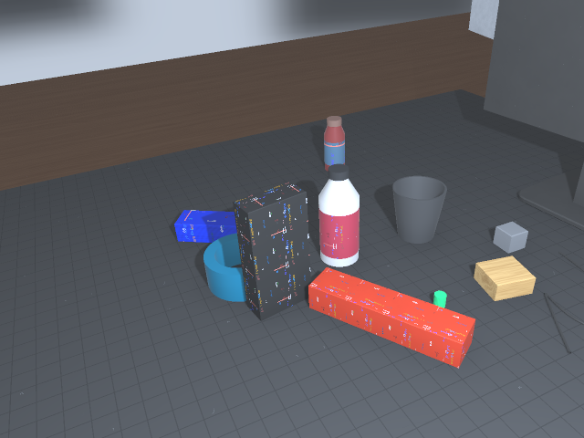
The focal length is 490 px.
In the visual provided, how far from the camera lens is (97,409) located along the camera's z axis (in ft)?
1.84

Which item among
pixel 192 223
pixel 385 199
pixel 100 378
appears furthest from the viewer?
pixel 385 199

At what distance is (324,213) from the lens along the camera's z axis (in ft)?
2.38

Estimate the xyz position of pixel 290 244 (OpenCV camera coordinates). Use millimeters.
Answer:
(-2, 33, 639)

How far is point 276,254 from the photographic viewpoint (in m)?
0.63

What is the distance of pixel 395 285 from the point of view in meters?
0.72

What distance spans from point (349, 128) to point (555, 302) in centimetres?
72.0

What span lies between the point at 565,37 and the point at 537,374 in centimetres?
56.7

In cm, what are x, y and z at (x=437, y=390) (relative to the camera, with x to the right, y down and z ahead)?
(16.4, 19.3, 55.6)

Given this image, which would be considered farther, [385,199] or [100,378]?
[385,199]

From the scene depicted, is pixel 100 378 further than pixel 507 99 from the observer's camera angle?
No

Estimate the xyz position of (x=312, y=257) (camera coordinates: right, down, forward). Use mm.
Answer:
(33, 62, 787)

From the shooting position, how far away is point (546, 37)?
846 mm

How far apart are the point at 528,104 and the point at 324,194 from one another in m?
0.47

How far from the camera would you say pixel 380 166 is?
105.7cm

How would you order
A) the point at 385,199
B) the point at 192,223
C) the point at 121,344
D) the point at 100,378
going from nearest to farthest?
the point at 100,378 < the point at 121,344 < the point at 192,223 < the point at 385,199

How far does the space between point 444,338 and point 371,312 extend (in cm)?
9.3

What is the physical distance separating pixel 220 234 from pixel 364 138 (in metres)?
0.52

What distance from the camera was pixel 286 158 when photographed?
112.2cm

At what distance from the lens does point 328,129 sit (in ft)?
3.30

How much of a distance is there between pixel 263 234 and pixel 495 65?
25.03 inches

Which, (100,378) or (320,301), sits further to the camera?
(320,301)

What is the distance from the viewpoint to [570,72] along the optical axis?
826 mm
